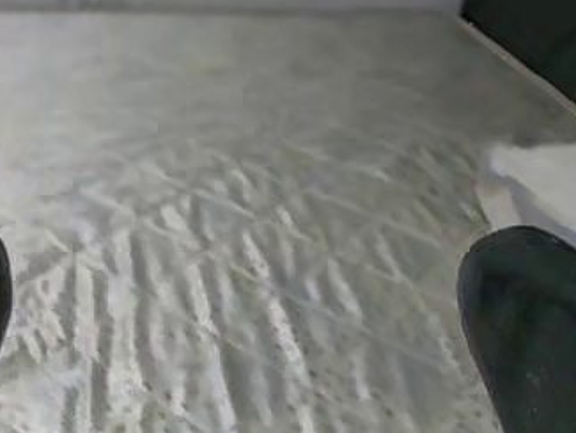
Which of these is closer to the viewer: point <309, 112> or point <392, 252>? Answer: Point <392, 252>.
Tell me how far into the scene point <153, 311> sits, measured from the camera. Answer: ~65.7 cm.
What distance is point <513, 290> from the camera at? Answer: ~9.3 cm.
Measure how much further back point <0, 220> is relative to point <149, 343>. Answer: ~11.8 cm.
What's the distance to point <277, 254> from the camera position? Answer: ~75.7 cm.
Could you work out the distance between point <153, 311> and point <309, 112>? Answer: ~47.9 cm.
